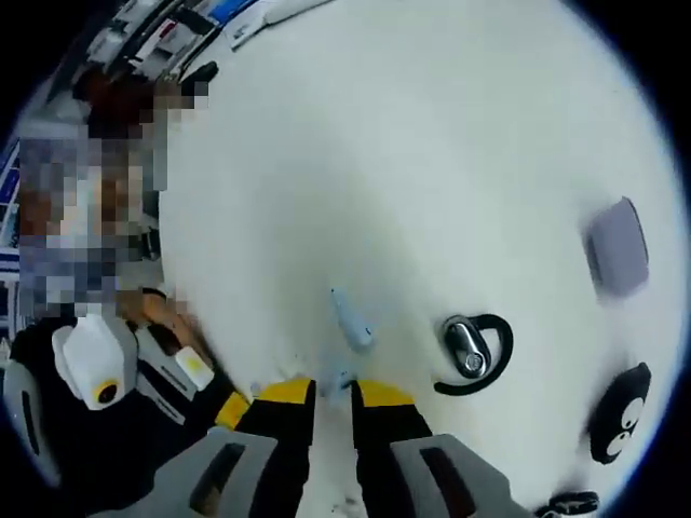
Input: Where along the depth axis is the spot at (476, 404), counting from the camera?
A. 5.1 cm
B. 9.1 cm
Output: B.
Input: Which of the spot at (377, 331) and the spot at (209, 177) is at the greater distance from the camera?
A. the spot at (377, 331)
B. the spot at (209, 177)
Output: B.
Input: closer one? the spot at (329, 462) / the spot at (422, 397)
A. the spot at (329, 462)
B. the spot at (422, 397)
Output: B.
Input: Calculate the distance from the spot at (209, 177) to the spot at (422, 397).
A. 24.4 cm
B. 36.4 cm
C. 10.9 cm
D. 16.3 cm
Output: A.
